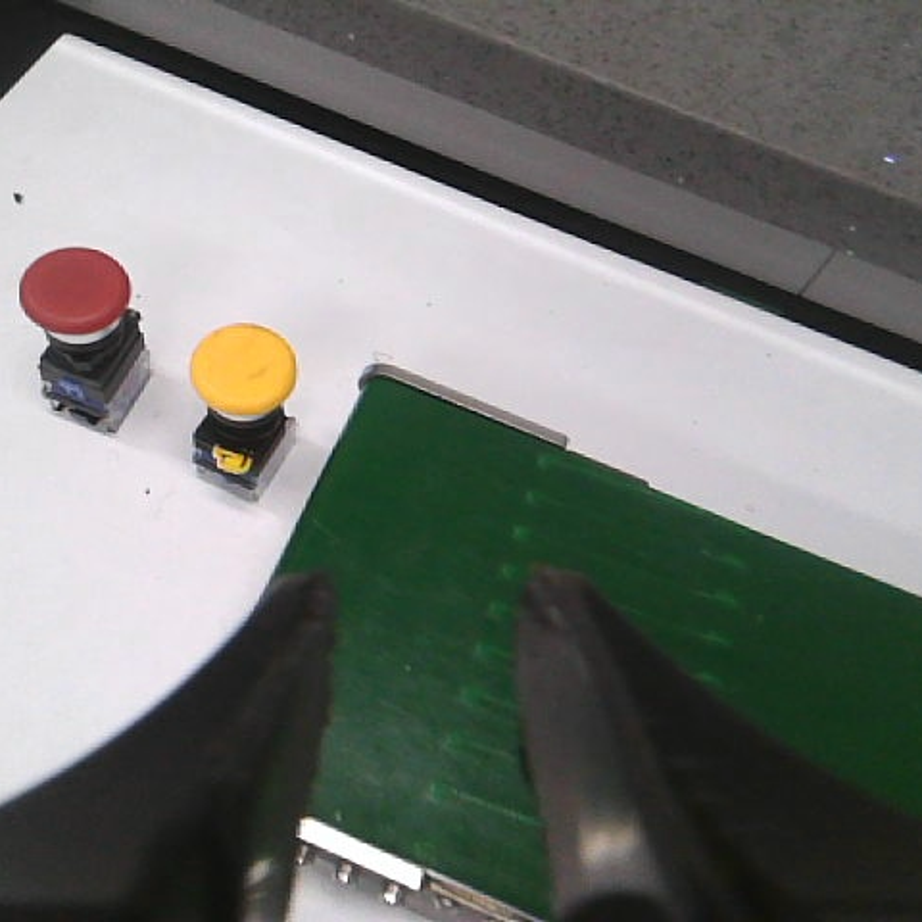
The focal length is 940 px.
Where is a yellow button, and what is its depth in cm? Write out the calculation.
Location: (244, 369)
Edges: (191, 370), (294, 370)
Size in the image = 294 - 191 = 103 px
True size ≈ 3.6 cm
Distance from the camera = focal length · true size / size in the image = 940 · 3.6 / 103 = 32.9 cm
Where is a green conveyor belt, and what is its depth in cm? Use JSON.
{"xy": [436, 504], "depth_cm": 32.8}
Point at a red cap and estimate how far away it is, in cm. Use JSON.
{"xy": [73, 289], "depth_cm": 34.1}
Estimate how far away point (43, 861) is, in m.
0.061
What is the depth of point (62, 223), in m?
0.444
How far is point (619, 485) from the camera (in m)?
0.343
